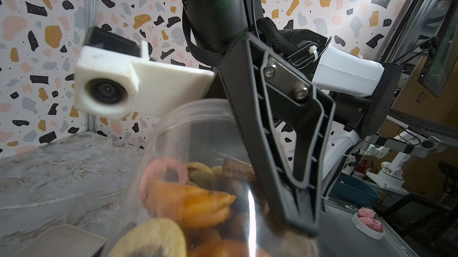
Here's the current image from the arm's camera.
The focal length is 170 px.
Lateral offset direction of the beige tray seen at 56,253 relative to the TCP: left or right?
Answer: Confirmed: left.
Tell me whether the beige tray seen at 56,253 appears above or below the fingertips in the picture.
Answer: In the picture, the beige tray seen at 56,253 is below the fingertips.
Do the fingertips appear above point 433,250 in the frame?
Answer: Yes.
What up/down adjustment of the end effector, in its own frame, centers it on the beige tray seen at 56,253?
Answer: You'd move 0.245 m down.
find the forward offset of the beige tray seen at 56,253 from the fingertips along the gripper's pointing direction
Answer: 0.129 m ahead.
